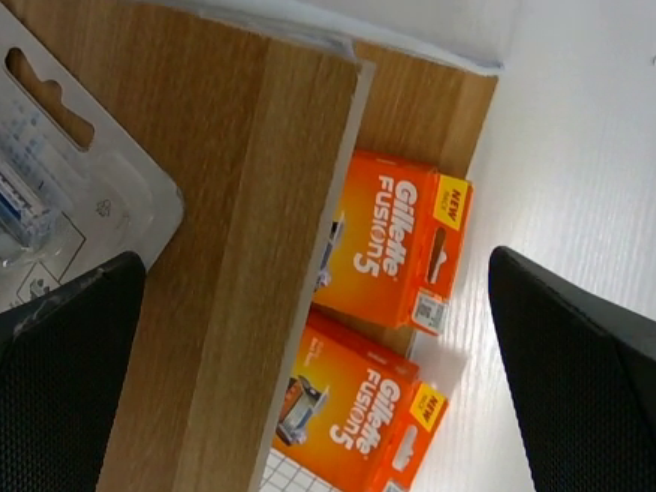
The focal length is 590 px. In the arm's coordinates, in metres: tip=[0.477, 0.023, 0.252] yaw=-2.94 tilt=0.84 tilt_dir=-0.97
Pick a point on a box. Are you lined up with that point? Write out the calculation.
Box: pixel (393, 249)
Going straight down, the gripper lands at: (310, 261)
Offset right in the image: about -0.037 m, after correcting for the viewing angle (in raw pixels, the point is right of the landing spot)
Offset up in the image: about -0.043 m, after correcting for the viewing angle (in raw pixels, the point is above the landing spot)
Image right, in the arm's axes = (cos(yaw), sin(yaw)) = (cos(-2.94), sin(-2.94)) = (-0.980, -0.200)
Image up, in the arm's axes = (-sin(yaw), cos(yaw)) = (0.200, -0.980)
Move = offset right * image right + offset up * image up = -0.037 * (-0.980, -0.200) + (-0.043) * (0.200, -0.980) = (0.028, 0.050) m
New position = tip + move = (0.477, 0.023) + (0.028, 0.050) = (0.505, 0.073) m
Length of the move = sqrt(0.028^2 + 0.050^2) = 0.057 m
Lined up (within 0.02 m)? 0.057 >= 0.02, so no
